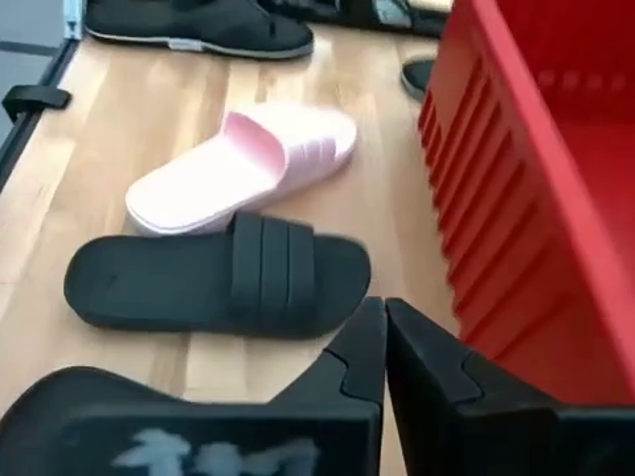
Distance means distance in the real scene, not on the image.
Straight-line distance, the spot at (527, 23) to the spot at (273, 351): 43.7 centimetres.
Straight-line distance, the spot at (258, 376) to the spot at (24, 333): 17.7 centimetres.
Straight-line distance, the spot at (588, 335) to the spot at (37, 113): 52.8 centimetres.
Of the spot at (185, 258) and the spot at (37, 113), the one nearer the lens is the spot at (185, 258).
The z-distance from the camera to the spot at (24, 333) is 33.1 centimetres.
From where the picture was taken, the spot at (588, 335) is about 19.6 centimetres away.
